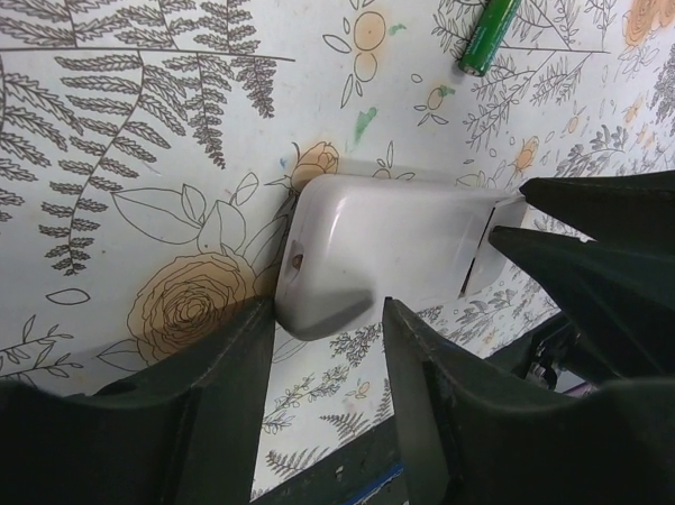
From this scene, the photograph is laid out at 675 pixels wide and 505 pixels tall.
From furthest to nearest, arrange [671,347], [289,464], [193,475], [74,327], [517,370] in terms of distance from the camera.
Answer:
[517,370] → [289,464] → [671,347] → [74,327] → [193,475]

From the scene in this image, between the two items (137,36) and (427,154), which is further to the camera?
(427,154)

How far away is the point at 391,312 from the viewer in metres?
0.127

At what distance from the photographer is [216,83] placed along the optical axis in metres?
0.107

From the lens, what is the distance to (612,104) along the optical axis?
0.901 ft

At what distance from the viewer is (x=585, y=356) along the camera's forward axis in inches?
16.65

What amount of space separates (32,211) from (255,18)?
0.068 meters

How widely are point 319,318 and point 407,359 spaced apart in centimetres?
4.6

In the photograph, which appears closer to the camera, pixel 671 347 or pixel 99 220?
pixel 99 220

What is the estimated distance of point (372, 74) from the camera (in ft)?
0.453

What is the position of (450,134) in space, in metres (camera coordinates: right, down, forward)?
(0.046, -0.048, 0.178)

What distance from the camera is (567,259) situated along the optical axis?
0.539 ft

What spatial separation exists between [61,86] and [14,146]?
0.59 inches

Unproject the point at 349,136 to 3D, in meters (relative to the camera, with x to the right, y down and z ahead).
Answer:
(0.004, -0.038, 0.143)

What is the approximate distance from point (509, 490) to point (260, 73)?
0.105 meters

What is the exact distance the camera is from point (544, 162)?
9.66 inches

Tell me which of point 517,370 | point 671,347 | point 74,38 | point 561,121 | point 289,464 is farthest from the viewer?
point 517,370

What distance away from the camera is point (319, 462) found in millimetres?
228

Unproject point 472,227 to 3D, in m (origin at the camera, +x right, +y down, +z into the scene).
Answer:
(0.055, -0.010, 0.182)

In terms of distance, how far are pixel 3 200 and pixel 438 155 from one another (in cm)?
14.5

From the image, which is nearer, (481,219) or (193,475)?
(193,475)

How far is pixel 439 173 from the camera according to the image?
185 mm

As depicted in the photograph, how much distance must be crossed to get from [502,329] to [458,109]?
197 mm
